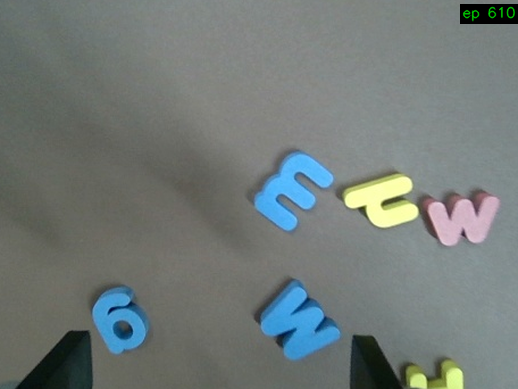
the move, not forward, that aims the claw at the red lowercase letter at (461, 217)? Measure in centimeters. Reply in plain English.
Along its own axes, the gripper should go toward the red lowercase letter at (461, 217) by 11.6 centimetres to the right and 4.3 centimetres up.
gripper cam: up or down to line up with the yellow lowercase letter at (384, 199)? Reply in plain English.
Aiming the end effector at the yellow lowercase letter at (384, 199) requires, in the camera image, a move up.
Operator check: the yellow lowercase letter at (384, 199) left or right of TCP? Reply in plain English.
Relative to my fingers, the yellow lowercase letter at (384, 199) is on my right.
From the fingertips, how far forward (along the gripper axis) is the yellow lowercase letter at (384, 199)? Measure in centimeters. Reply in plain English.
In the pointing direction, the distance still to close between the jaws and the yellow lowercase letter at (384, 199) is 5.7 centimetres.
